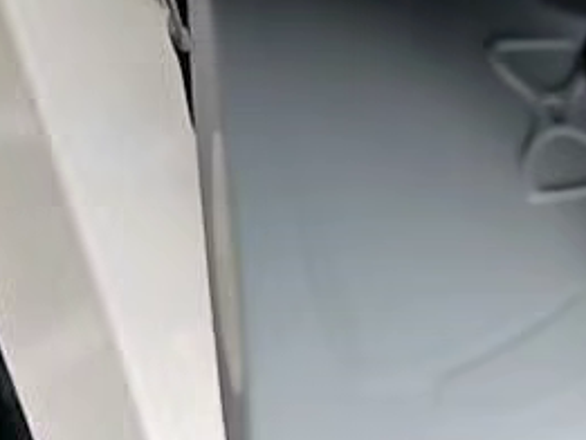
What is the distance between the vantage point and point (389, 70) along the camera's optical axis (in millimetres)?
83

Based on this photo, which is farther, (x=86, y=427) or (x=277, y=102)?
(x=86, y=427)

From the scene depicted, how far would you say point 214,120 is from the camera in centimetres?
8.5

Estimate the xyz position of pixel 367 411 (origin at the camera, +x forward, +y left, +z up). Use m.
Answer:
(0.082, -0.009, -0.022)

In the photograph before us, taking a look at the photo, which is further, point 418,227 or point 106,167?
point 106,167

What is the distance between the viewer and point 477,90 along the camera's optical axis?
8.1cm

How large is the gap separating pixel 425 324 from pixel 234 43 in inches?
1.56

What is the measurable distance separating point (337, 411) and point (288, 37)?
4.4 cm

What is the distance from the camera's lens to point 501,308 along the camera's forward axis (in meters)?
0.080

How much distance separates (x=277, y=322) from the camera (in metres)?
0.080

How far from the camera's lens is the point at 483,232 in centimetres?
8.0

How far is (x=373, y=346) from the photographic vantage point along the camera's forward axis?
0.263 ft

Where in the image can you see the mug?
[434, 241]

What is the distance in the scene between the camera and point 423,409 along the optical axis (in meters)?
0.082

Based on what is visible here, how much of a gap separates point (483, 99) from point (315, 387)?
3.9 centimetres

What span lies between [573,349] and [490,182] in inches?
0.90

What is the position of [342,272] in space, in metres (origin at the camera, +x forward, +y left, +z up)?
(0.080, -0.006, -0.006)
